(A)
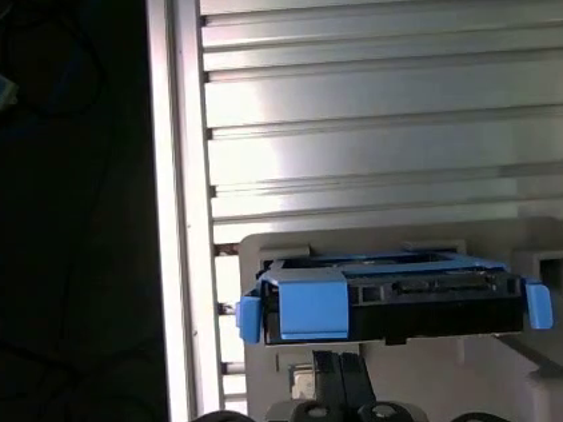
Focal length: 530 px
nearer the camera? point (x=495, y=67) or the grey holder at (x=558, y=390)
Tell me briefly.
The grey holder at (x=558, y=390), by the look of it.
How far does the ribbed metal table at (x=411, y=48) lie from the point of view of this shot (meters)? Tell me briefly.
0.355 m or so.
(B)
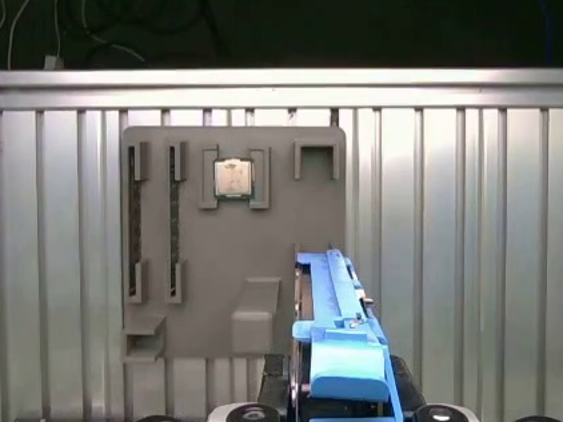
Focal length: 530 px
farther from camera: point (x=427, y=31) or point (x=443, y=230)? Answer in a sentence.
My answer is point (x=427, y=31).
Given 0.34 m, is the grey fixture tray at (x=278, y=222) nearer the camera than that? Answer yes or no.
No.
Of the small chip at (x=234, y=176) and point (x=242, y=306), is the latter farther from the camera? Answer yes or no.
No.
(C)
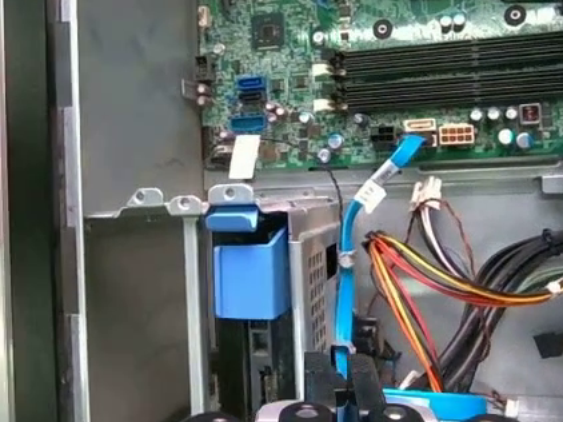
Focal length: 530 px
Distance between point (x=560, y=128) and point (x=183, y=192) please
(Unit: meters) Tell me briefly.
Straight line: 0.222 m.
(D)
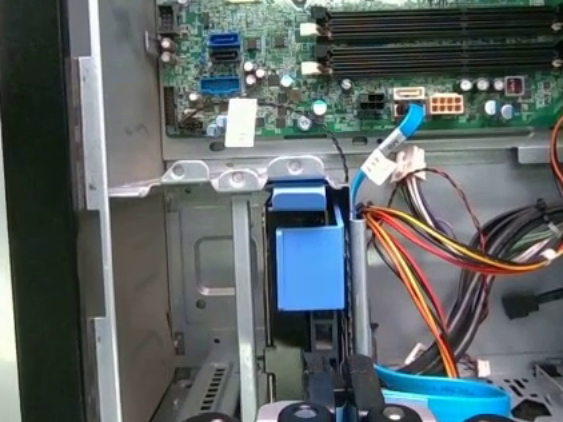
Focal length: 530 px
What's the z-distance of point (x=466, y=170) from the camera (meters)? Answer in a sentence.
That's 0.309 m.
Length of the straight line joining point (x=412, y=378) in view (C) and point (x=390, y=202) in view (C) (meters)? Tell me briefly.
approx 0.106 m
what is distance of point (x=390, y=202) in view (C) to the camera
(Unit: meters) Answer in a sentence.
That's 0.321 m.
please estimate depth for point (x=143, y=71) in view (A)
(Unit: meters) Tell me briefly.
Roughly 1.212 m.
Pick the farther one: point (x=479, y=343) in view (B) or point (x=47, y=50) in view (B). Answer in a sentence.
That's point (x=47, y=50) in view (B).
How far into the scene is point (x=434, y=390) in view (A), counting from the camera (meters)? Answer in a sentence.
I'd estimate 0.350 m.
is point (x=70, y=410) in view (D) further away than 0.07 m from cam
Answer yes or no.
Yes.
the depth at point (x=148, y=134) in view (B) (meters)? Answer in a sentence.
The camera is 0.489 m from point (x=148, y=134) in view (B).
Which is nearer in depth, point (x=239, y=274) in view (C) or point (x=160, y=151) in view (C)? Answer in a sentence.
The nearer one is point (x=239, y=274) in view (C).
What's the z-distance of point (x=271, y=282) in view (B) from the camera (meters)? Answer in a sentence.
It's about 0.493 m away.
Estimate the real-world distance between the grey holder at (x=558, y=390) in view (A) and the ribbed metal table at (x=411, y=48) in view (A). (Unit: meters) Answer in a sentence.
I get 0.235 m.
